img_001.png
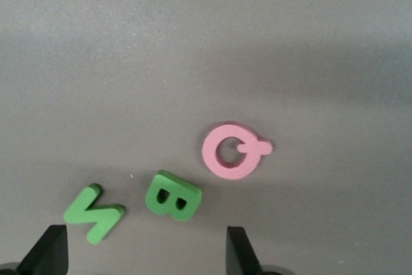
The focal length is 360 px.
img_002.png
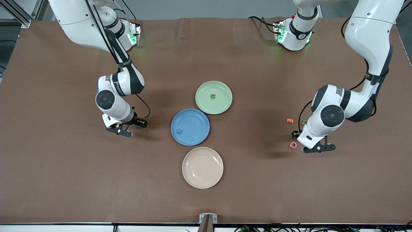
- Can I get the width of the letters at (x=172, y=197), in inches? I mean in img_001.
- 1.2 in
